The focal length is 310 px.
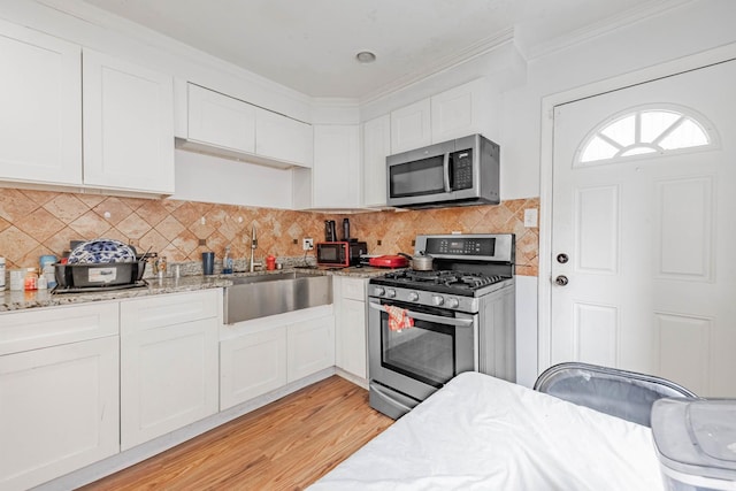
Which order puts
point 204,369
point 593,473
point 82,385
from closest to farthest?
point 593,473 < point 82,385 < point 204,369

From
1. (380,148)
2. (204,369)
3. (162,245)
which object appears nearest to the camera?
(204,369)

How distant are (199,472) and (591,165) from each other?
109 inches

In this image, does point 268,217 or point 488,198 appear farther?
point 268,217

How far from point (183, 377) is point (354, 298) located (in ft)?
3.92

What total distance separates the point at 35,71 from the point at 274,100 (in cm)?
137

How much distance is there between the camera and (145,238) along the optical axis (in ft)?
6.94

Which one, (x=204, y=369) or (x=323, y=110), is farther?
(x=323, y=110)

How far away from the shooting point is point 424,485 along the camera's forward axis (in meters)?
0.51

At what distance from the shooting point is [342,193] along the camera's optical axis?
2.81 m

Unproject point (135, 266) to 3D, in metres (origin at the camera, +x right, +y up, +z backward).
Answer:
(-1.30, -0.12, -1.74)

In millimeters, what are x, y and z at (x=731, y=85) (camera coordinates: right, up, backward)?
(1760, 773, -1499)

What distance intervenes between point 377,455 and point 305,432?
1.56 metres

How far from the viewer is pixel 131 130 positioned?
1.80m

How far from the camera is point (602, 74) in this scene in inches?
72.8

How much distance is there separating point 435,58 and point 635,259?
70.2 inches

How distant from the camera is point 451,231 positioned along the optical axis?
2.52 metres

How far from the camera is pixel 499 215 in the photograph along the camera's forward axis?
2.27m

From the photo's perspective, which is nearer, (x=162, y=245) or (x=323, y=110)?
(x=162, y=245)

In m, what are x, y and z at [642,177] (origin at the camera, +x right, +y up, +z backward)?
(1.52, 0.38, -1.72)

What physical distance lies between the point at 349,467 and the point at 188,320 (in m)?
1.57

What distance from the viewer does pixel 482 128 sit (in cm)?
205

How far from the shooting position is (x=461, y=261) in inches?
94.4
